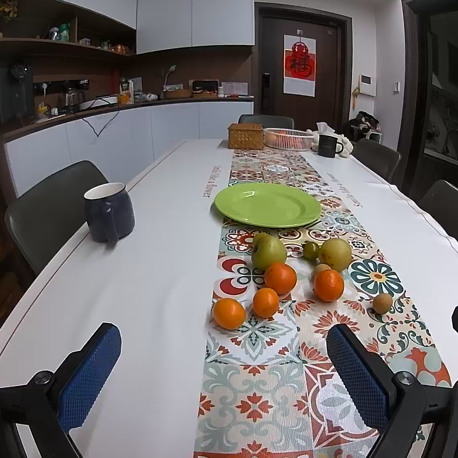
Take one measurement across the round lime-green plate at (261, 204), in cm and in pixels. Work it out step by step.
Actual span ≈ 21.5 cm
Edge pixels: (214, 200), (320, 209)
Span in the image = sqrt((320 - 214)^2 + (209 - 200)^2) = 106 px
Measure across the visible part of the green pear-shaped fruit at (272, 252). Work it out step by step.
Actual span ≈ 4.5 cm
Edge pixels: (253, 252), (286, 252)
Span in the image = 286 - 253 = 33 px
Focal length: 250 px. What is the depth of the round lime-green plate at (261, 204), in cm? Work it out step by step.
Distance = focal length * actual span / span in the image = 250 * 21.5 / 106 = 50.7 cm
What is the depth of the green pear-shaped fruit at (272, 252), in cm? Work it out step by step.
Distance = focal length * actual span / span in the image = 250 * 4.5 / 33 = 34.1 cm
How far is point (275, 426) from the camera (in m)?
0.17
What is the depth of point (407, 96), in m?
1.28
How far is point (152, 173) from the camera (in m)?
0.74
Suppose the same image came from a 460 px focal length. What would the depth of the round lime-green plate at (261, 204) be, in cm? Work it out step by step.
Distance = focal length * actual span / span in the image = 460 * 21.5 / 106 = 93.3 cm
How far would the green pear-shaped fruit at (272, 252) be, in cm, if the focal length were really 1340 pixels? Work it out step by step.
Distance = focal length * actual span / span in the image = 1340 * 4.5 / 33 = 182.7 cm
